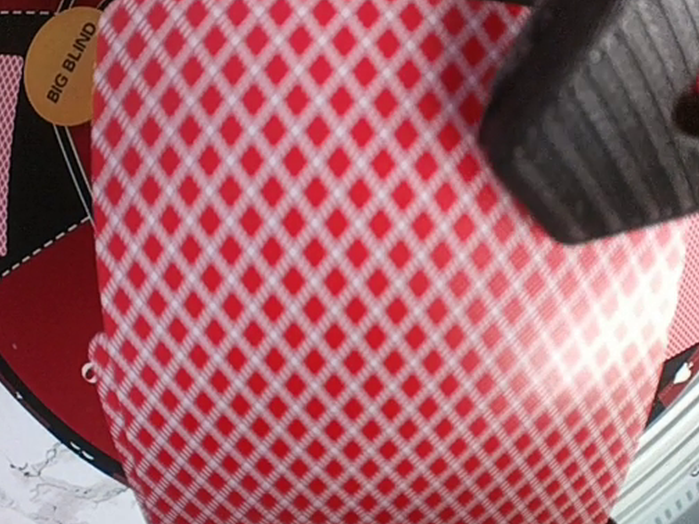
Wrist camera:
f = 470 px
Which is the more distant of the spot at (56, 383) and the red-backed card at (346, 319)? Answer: spot at (56, 383)
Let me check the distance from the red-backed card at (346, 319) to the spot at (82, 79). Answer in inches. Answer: 6.8
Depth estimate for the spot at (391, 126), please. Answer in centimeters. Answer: 4.1
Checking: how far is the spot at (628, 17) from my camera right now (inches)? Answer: 0.9
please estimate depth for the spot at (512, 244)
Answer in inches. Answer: 1.7
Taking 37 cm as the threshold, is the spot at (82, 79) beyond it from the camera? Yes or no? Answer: no
